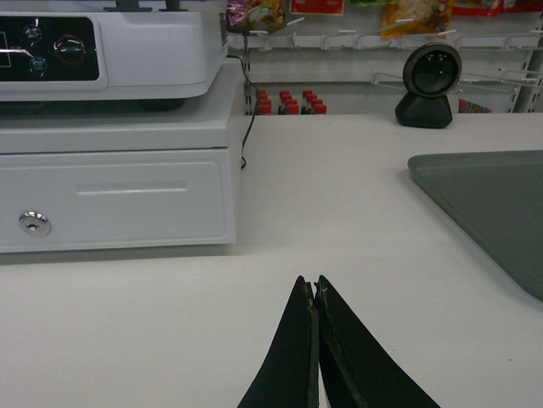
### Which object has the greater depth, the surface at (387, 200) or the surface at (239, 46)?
The surface at (239, 46)

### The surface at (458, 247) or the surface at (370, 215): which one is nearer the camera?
The surface at (458, 247)

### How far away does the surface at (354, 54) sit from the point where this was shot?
41.9 inches

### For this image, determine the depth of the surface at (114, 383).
7.6 inches

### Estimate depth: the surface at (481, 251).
11.7 inches

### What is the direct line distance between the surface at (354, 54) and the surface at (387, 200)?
33.0 inches

